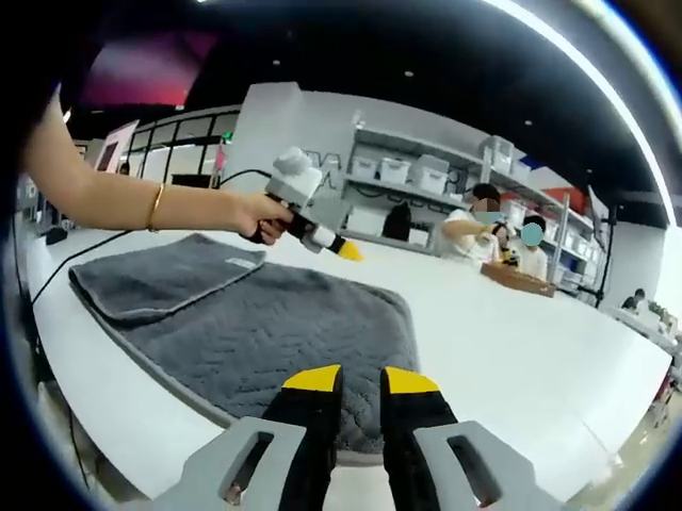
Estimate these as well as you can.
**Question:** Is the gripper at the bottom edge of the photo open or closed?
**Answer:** It is partly open.

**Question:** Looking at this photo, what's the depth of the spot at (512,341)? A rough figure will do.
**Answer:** It's about 1 foot away.

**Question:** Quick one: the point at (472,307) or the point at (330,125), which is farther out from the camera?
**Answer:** The point at (330,125) is the more distant one.

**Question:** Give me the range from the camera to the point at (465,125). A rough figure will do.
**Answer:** It's about 9 feet away.

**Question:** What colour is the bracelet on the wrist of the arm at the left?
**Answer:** Gold

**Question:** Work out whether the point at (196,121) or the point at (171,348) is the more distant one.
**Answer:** Farther: the point at (196,121)

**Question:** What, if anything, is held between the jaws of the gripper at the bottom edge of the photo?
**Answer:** Nothing is held between the jaws of the gripper.

